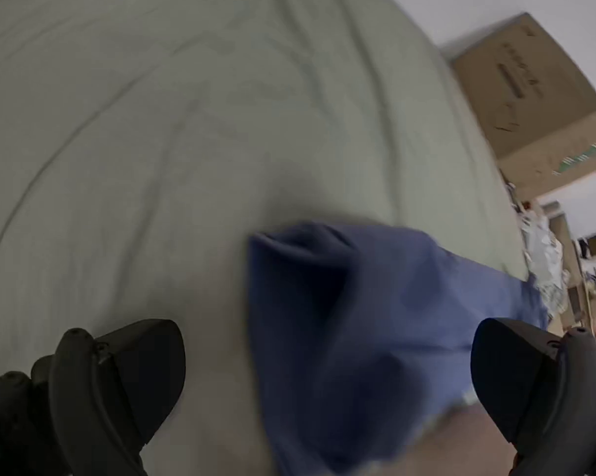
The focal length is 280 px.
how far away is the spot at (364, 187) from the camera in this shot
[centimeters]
Maybe 18.3 cm.
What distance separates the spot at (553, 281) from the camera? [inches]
Maybe 29.6 in.
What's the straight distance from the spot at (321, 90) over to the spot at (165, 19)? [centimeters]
Straight line: 12.0 cm.
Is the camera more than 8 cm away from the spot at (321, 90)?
Yep.
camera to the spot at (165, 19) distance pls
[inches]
Maybe 4.5 in.
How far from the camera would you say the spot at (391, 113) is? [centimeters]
Roughly 25.6 cm.
